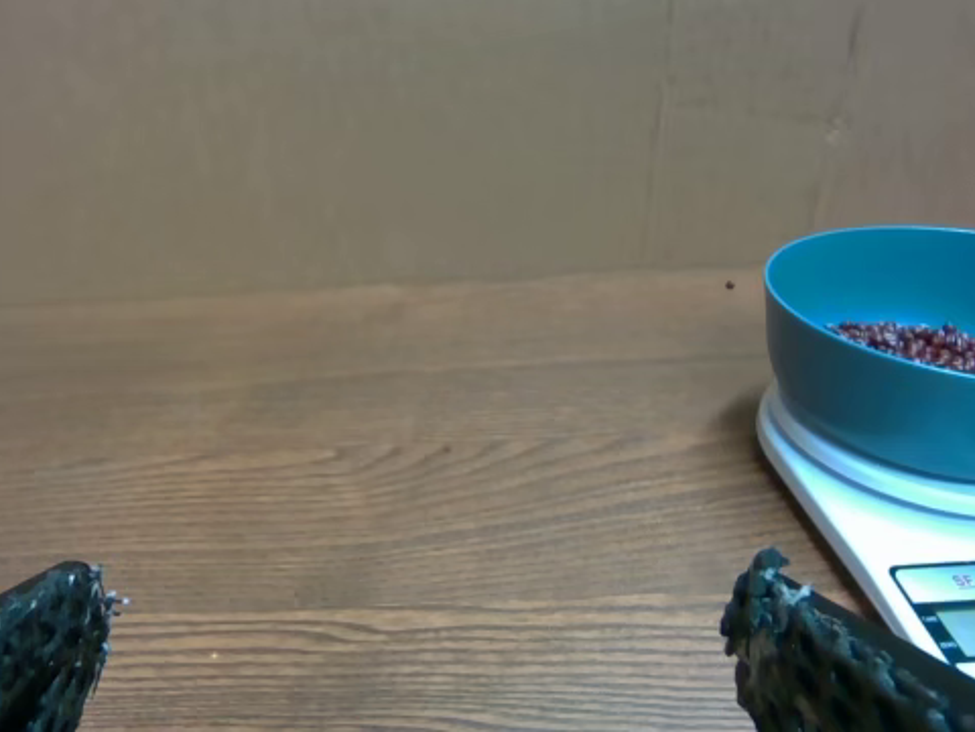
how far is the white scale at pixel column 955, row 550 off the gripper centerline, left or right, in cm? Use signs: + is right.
+22
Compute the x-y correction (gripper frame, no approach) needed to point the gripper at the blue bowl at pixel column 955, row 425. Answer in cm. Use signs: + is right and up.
[+21, -6]
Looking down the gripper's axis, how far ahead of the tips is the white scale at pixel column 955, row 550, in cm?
14
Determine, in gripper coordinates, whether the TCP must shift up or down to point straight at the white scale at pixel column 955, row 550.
down
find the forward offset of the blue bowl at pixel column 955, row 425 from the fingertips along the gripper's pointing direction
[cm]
15
